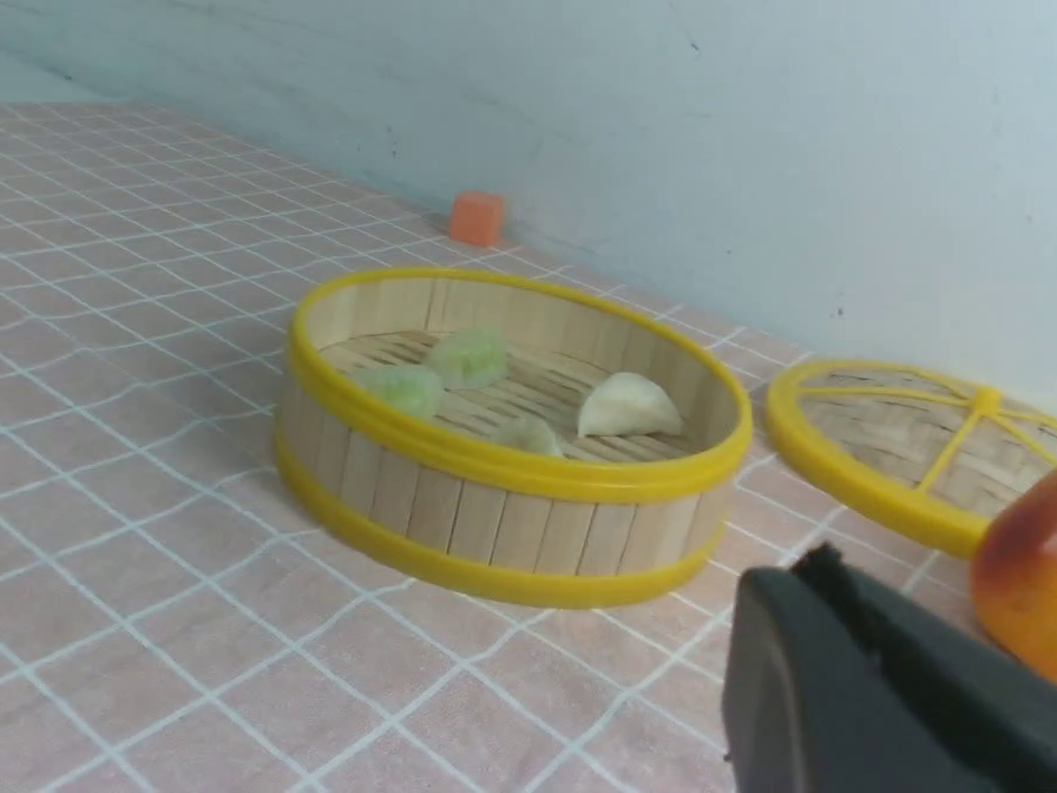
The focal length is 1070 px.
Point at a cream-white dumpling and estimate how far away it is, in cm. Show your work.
Location: (630, 407)
Opposite edges: (629, 372), (631, 434)
Span in pixels = √((631 − 629)² + (434 − 372)²) = 62 px
Physical span ≈ 3.2 cm
Depth = focal length × physical span / span in pixels = 1070 × 3.2 / 62 = 55.2 cm
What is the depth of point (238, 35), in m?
1.079
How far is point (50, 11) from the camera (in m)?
1.278
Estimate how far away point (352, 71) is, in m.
0.993
